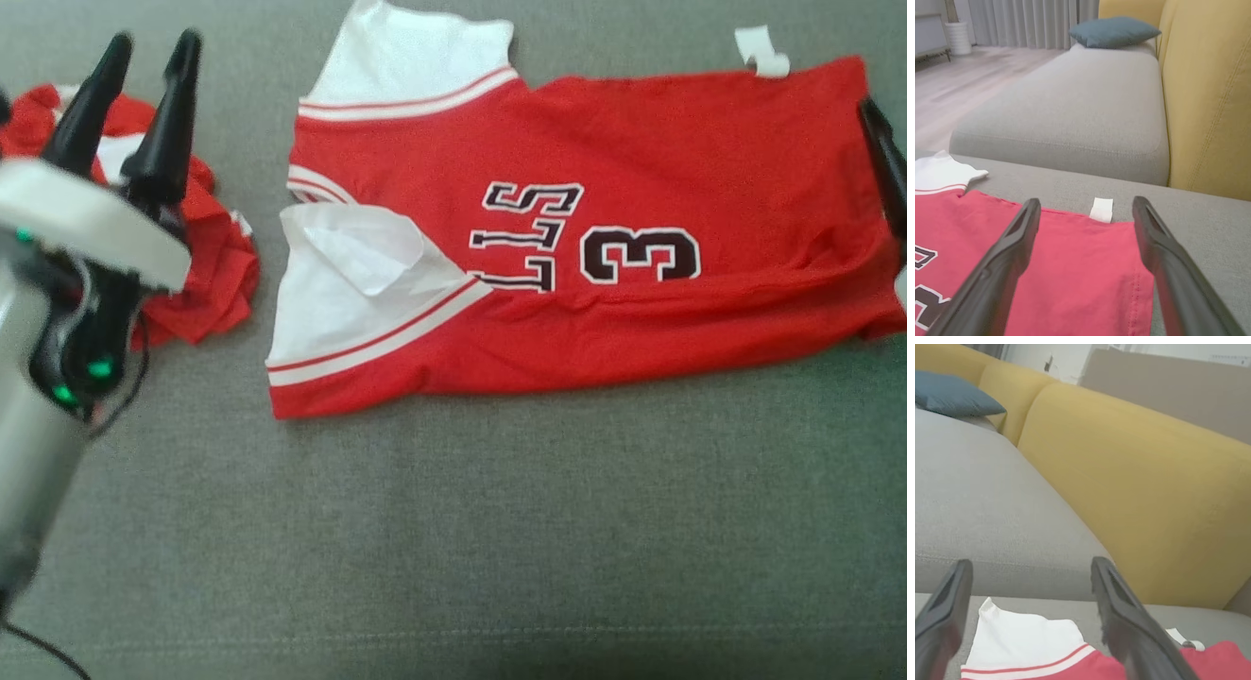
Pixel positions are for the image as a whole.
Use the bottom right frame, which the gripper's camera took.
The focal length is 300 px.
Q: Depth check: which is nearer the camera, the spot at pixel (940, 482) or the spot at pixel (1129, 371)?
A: spot at pixel (940, 482)
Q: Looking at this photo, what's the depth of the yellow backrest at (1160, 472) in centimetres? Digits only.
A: 75.7
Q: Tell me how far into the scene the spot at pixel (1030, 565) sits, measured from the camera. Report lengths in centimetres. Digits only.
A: 57.0
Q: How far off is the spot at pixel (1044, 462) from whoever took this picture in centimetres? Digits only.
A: 124.7
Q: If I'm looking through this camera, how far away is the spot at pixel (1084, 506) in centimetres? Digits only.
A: 95.8
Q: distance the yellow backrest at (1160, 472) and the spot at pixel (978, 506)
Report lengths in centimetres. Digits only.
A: 42.6
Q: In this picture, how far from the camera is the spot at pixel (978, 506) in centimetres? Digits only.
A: 62.1
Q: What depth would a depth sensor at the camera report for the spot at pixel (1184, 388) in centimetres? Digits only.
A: 118.5
